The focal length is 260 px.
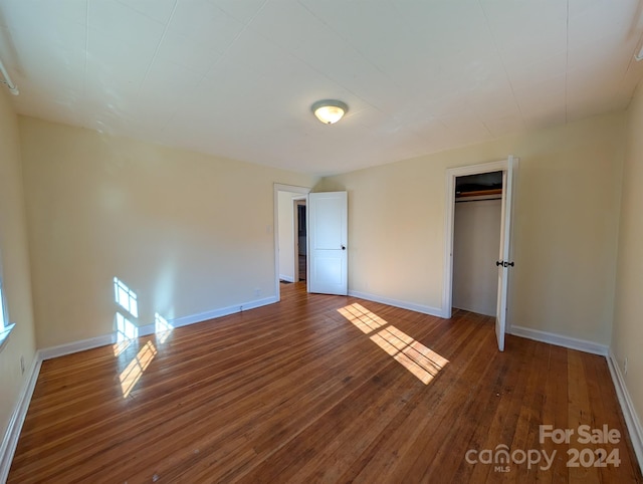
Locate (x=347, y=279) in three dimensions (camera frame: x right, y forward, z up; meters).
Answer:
(0.51, 5.12, -0.75)

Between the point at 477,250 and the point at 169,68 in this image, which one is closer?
the point at 169,68

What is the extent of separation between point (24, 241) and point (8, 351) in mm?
1203

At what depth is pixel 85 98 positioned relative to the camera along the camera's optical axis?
217cm

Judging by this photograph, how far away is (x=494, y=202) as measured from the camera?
3768mm

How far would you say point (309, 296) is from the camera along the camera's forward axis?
5133 millimetres

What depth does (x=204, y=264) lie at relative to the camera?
12.5ft

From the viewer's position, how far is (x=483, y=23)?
141 cm

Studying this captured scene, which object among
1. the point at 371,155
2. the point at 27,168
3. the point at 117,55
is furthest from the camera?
the point at 371,155

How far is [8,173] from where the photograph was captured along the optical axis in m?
2.05

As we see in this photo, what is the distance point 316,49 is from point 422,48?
659 mm

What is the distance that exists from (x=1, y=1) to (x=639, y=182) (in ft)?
13.3

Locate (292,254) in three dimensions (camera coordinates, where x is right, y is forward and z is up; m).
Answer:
(-0.71, 6.38, -0.31)

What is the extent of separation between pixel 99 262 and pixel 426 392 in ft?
12.0

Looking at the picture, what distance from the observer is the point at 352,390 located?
217cm

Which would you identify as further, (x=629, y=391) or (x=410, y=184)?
(x=410, y=184)

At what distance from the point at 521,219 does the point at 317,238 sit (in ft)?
11.0

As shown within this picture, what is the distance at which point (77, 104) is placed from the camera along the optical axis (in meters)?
2.27

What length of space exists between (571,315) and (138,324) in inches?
200

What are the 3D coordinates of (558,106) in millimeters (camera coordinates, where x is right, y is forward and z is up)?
(2214, 2395, 1265)

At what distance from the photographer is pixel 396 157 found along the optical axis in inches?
157

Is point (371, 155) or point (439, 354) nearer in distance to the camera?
point (439, 354)

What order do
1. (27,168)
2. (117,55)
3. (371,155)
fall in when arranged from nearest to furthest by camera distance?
(117,55) → (27,168) → (371,155)
